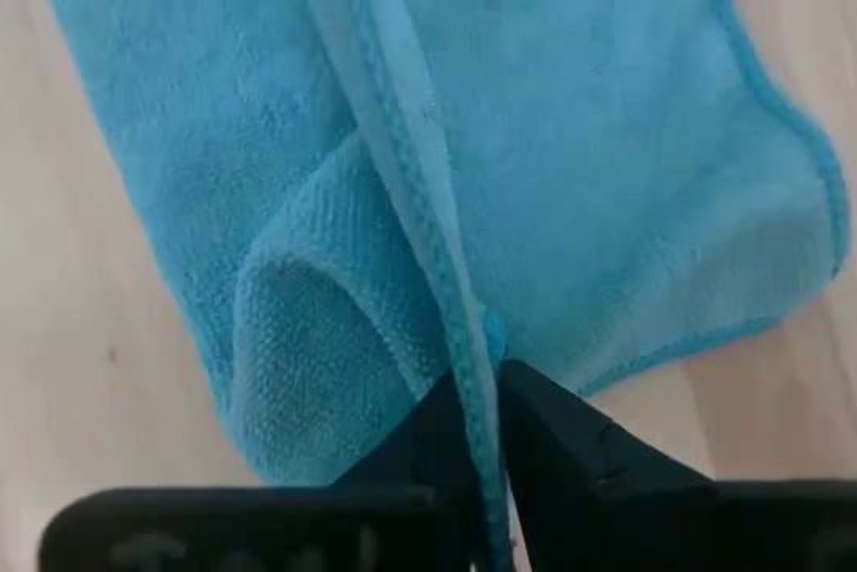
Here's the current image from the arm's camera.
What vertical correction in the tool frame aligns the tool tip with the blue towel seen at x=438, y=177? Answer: Up by 40 mm.
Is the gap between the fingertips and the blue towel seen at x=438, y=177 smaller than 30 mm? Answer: Nope.
